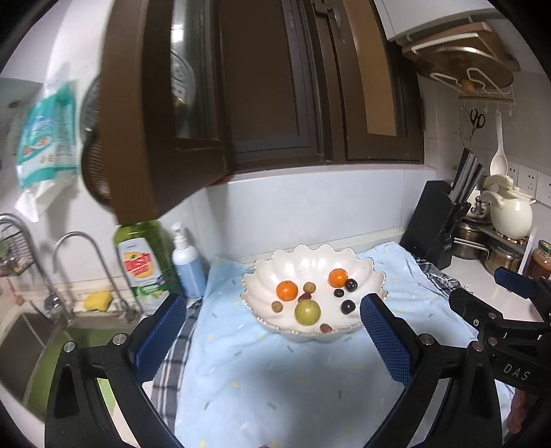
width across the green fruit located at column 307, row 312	48 millimeters.
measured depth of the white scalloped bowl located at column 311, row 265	506 millimeters.
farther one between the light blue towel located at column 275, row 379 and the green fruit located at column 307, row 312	The green fruit.
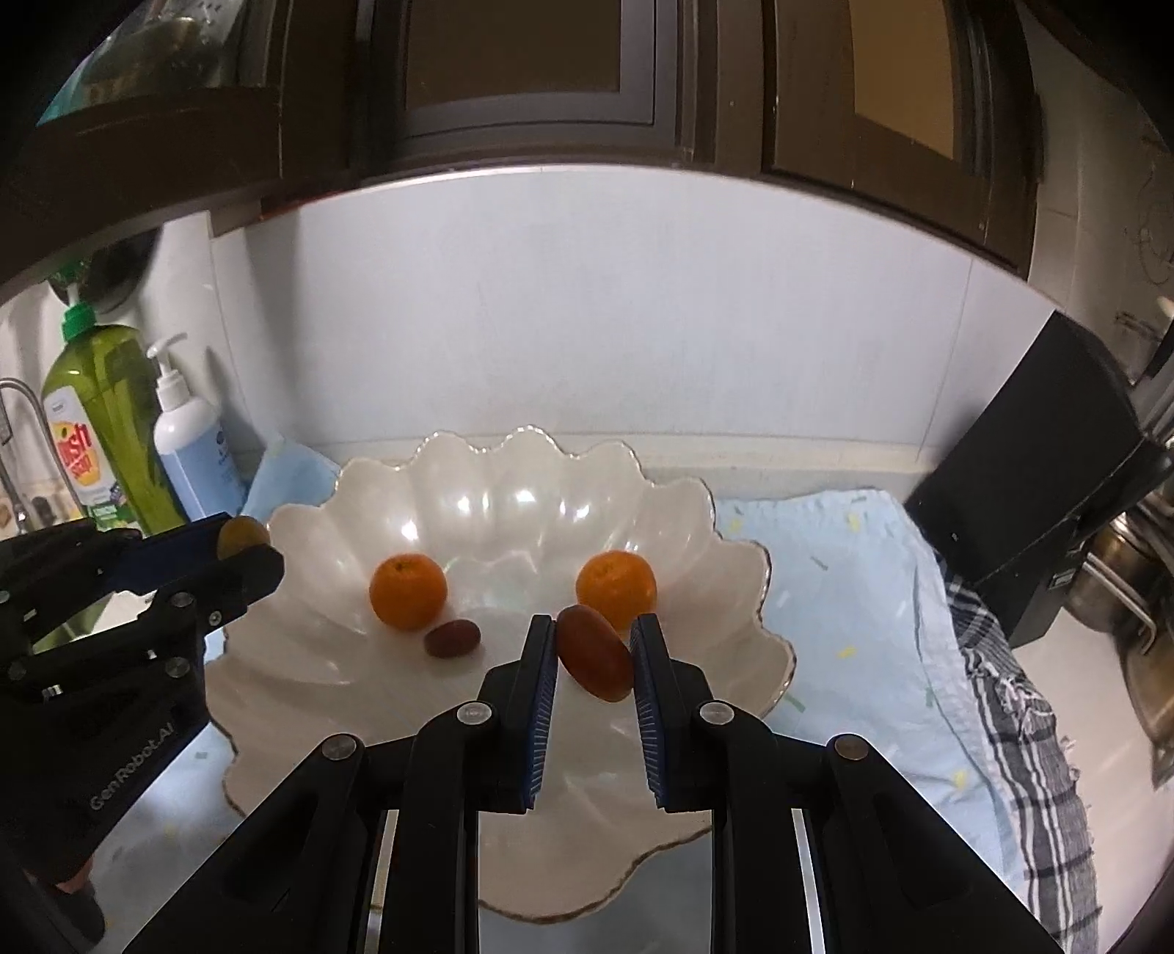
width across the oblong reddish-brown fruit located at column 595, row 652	16 millimeters.
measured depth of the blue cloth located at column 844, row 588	270 millimeters.
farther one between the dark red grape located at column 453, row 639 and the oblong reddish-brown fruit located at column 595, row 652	The dark red grape.
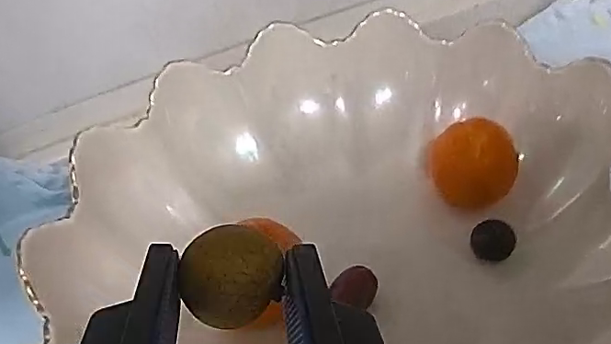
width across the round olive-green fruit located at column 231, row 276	20 millimeters.
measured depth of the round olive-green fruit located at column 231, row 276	109 millimeters.
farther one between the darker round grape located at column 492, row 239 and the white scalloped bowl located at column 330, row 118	The white scalloped bowl.
